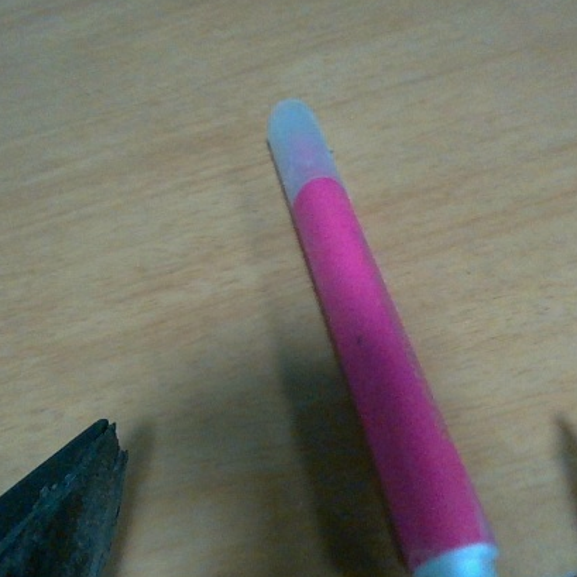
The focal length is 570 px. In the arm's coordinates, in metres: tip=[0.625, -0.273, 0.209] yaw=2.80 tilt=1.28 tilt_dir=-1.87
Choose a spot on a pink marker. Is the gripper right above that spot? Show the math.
Pink marker: pixel (446, 541)
Spot straight below the gripper: (343, 487)
Error right in the picture ~ 0.017 m
Error up in the picture ~ -0.016 m
Picture right, in the arm's axes = (cos(yaw), sin(yaw)) = (cos(2.80), sin(2.80)) = (-0.942, 0.335)
Picture up, in the arm's axes = (-sin(yaw), cos(yaw)) = (-0.335, -0.942)
Move = error right * picture right + error up * picture up = 0.017 * (-0.942, 0.335) + (-0.016) * (-0.335, -0.942) = (-0.011, 0.021) m
Target = tip + move = (0.625, -0.273) + (-0.011, 0.021) = (0.614, -0.252) m
Distance to move = sqrt((-0.011)**2 + 0.021**2) = 0.024 m
Lined up (within 0.02 m)? 0.024 >= 0.02, so no
